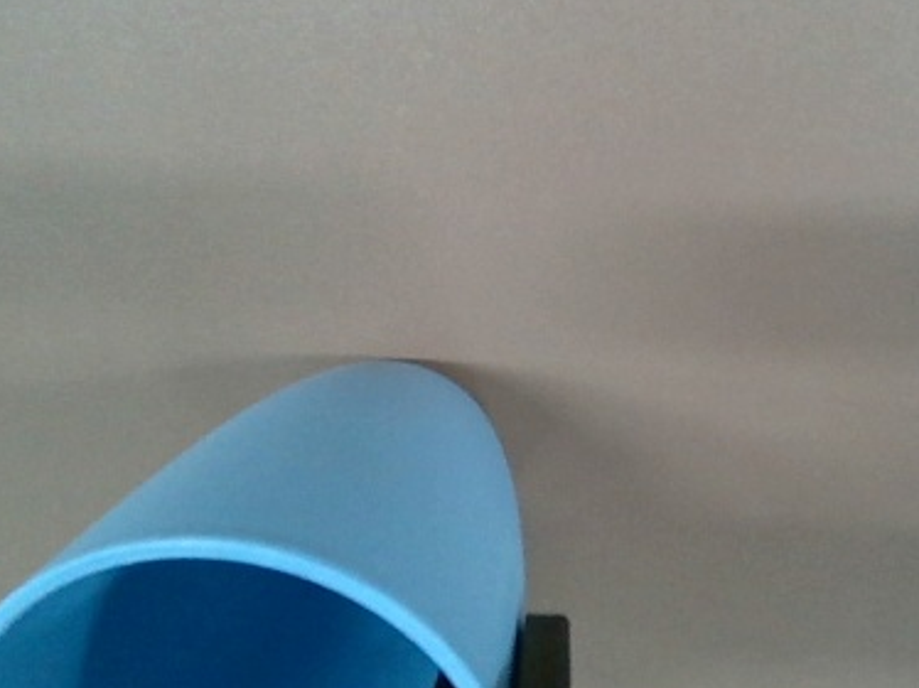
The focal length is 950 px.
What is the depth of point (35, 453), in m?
0.229
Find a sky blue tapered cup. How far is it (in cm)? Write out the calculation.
Location: (320, 559)
Opposite edges: (17, 589), (515, 643)
Apparent span = √((515 - 17)² + (643 - 589)²) = 501 px
Real span ≈ 6.3 cm
Depth = focal length × real span / apparent span = 950 × 6.3 / 501 = 11.9 cm
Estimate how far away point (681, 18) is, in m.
0.194
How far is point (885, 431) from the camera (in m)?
0.217
